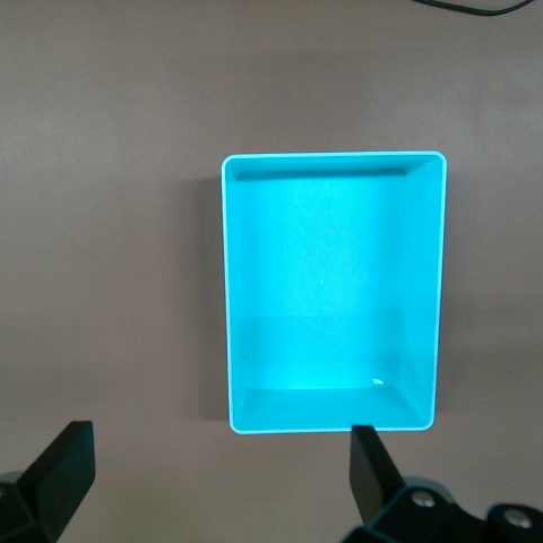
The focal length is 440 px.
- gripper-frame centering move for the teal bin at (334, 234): 11.7 cm to the right; 6.2 cm up
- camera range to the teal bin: 56.7 cm
